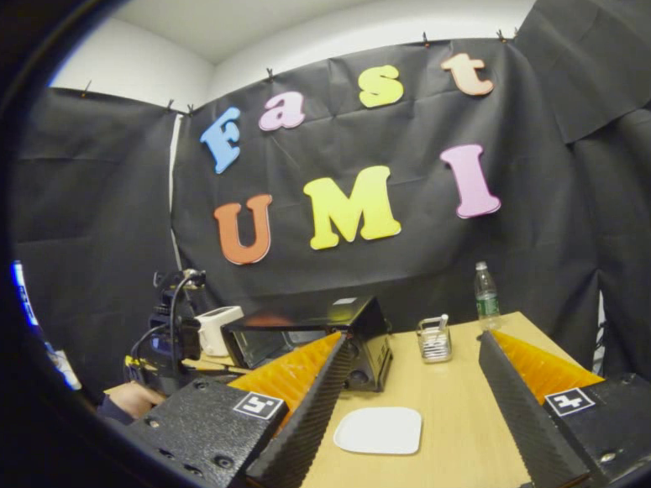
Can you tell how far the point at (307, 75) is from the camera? around 108.8cm
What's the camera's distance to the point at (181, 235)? around 128.1cm
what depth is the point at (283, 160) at around 111.3cm
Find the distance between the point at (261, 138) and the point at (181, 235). around 68.7cm
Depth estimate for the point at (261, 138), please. around 115.0cm
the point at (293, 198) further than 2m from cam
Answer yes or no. no
